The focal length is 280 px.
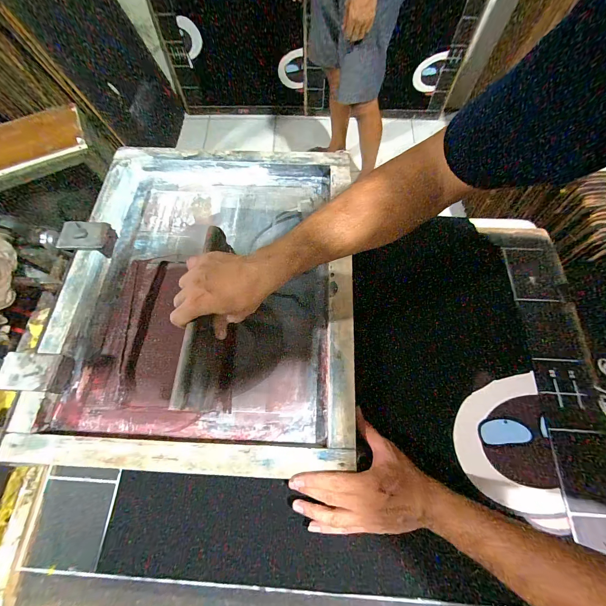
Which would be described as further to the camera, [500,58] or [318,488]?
[500,58]

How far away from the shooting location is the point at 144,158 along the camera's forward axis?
0.572 m

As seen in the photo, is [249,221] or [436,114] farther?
[436,114]

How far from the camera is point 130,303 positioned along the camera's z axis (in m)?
0.487

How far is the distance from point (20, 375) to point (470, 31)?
2.150m

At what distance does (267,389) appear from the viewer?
0.428 metres

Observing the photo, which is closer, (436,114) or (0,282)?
(0,282)

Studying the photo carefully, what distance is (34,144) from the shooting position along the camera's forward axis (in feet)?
2.875

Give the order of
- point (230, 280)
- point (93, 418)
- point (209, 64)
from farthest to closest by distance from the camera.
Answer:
point (209, 64), point (93, 418), point (230, 280)

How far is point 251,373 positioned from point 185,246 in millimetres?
271

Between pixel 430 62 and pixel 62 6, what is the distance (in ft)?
5.222

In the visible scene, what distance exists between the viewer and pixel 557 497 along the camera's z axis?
37.7 centimetres

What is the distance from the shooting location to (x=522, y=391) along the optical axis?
1.396 ft

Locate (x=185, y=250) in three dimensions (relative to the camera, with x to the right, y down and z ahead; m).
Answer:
(-0.217, -0.097, 0.525)

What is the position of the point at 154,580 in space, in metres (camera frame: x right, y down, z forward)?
(-0.184, 0.343, 0.347)

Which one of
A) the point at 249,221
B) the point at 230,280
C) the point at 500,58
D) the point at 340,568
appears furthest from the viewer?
the point at 500,58

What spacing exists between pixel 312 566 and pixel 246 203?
590mm

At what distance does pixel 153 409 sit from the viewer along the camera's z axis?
16.48 inches

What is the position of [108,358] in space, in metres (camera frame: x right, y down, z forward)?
(-0.310, 0.088, 0.449)

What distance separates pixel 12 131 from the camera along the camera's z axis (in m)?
0.858

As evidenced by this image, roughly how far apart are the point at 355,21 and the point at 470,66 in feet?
3.862

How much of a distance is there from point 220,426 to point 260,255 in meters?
0.255

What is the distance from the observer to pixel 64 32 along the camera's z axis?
3.565 ft
